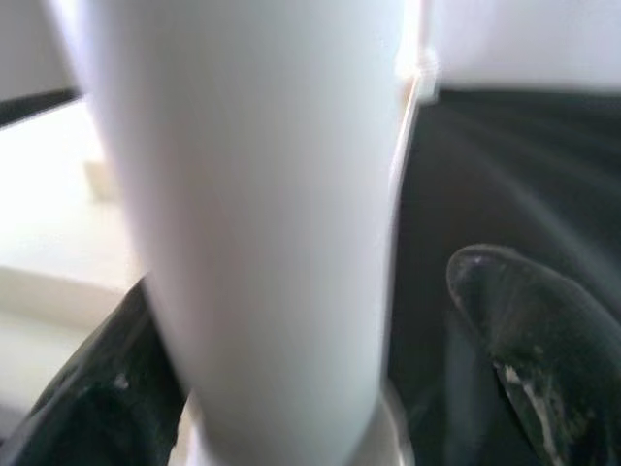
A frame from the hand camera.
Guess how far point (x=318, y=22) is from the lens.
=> Approx. 4.5 cm
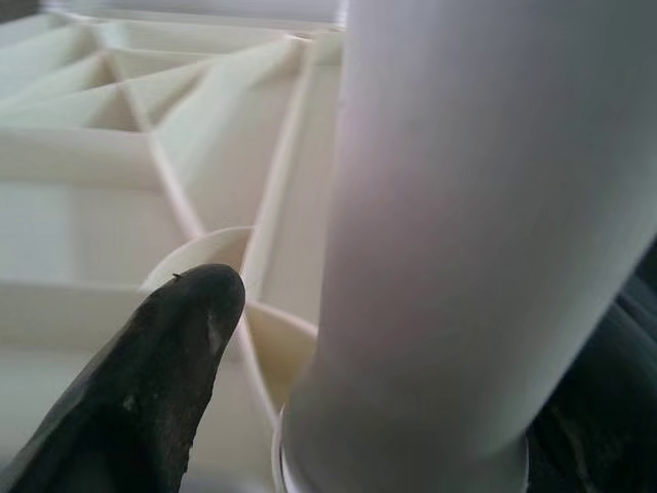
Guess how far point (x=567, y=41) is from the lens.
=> Approx. 3.2 cm
